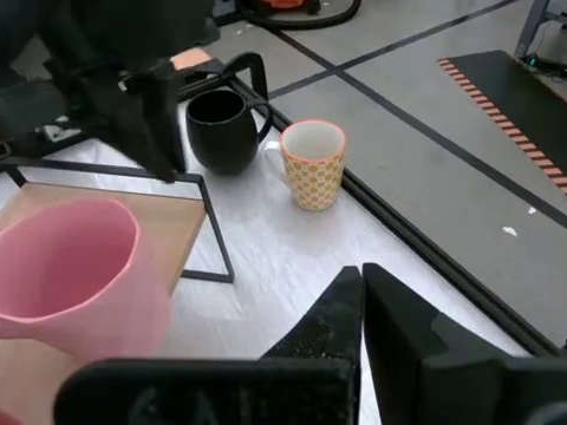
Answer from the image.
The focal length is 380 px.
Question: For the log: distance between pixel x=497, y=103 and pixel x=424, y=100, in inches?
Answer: about 16.5 inches

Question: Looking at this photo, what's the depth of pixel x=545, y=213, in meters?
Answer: about 1.546 meters

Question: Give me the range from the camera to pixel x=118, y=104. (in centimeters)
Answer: about 25.0 centimeters

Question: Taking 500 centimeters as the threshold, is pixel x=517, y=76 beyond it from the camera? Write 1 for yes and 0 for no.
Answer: 0

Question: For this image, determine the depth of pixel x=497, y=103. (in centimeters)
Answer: about 209.5 centimeters

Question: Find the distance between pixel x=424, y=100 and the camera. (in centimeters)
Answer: about 215.8 centimeters

